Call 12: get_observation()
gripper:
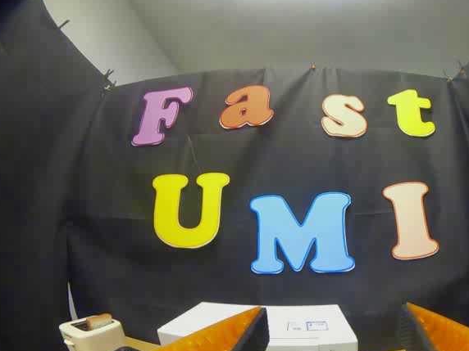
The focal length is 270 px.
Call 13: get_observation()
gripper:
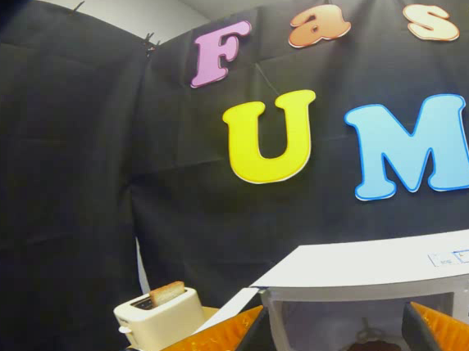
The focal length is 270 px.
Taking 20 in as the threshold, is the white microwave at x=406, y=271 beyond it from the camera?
No.
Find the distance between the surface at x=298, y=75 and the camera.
30.8 in.
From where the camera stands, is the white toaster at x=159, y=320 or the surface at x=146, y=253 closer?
The white toaster at x=159, y=320.
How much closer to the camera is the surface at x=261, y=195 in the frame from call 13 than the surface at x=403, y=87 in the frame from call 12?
6.5 in.
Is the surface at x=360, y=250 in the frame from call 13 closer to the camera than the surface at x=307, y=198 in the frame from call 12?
Yes.
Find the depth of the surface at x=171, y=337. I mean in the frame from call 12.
16.5 in.
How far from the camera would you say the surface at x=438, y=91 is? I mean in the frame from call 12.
34.1 in.
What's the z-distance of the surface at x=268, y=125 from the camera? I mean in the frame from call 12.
40.0 in.
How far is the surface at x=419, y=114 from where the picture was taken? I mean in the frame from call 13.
22.3 in.
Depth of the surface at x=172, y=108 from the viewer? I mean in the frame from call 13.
39.1 in.
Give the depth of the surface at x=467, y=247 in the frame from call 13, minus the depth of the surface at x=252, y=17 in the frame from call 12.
-64.5 in.
